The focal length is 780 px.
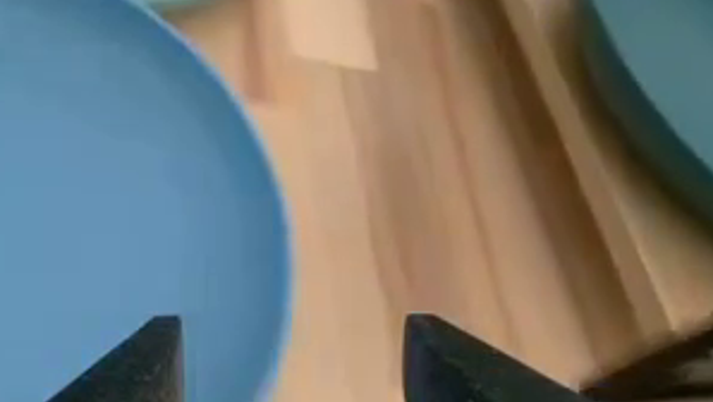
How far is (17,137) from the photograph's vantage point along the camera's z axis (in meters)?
0.241

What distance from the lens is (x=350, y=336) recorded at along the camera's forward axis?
0.262 m

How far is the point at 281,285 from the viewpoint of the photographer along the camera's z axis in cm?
22.8

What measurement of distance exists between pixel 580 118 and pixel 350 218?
0.304 ft

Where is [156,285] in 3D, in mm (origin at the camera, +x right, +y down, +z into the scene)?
(-63, 27, 237)

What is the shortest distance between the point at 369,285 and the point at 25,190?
4.79 inches

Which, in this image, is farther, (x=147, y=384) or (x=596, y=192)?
(x=596, y=192)

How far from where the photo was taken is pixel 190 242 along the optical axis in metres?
0.249

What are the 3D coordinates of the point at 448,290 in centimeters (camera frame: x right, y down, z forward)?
(3.2, 3.3, 29.2)

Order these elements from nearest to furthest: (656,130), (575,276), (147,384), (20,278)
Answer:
(147,384) → (20,278) → (656,130) → (575,276)

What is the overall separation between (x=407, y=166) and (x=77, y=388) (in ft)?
0.808

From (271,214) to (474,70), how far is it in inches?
6.41

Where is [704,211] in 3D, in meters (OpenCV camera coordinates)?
(0.116, 0.004, 0.284)

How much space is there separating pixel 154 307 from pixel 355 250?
0.262 ft

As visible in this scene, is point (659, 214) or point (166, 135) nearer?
point (166, 135)

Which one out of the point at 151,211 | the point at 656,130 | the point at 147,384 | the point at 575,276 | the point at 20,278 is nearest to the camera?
the point at 147,384

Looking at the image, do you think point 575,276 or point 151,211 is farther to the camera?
point 575,276

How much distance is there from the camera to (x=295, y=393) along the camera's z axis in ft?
0.792

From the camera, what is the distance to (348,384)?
0.252 metres

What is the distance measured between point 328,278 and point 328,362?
3.1 cm

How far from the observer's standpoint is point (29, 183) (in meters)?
0.235

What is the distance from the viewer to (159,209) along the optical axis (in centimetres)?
25.2

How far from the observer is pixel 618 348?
31.6cm
